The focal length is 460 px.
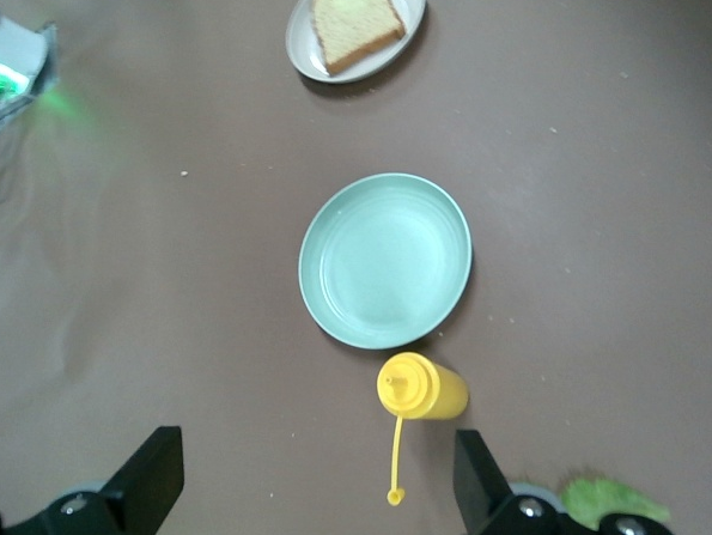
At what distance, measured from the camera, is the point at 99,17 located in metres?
0.923

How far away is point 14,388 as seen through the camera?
28.08 inches

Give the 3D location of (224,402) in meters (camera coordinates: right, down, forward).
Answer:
(-0.160, 0.165, 0.560)

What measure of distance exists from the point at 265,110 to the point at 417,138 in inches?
9.64

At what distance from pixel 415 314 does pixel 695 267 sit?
0.256 m

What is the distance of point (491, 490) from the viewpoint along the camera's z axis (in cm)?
11.3

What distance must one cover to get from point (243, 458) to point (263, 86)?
1.683 feet

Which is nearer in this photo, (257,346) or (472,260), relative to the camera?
(472,260)

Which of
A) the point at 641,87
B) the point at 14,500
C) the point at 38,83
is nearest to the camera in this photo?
the point at 641,87

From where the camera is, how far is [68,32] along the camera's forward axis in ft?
3.132

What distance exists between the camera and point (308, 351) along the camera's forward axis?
1.753 ft

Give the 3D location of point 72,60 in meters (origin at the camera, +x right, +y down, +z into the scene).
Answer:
(-0.567, -0.414, 0.918)

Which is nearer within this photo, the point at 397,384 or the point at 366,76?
the point at 397,384

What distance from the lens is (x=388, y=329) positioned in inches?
19.36

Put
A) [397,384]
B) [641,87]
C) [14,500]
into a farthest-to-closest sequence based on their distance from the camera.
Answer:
1. [14,500]
2. [641,87]
3. [397,384]

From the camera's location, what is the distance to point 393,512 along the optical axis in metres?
0.449

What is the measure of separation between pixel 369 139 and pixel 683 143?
333mm

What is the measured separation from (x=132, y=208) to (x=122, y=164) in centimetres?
9.5

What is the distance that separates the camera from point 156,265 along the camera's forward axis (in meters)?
0.668

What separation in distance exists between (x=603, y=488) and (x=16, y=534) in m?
0.419

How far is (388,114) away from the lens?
585mm

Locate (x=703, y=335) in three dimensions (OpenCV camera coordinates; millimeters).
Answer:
(297, 58, 393)

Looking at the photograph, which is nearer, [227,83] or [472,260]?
[472,260]
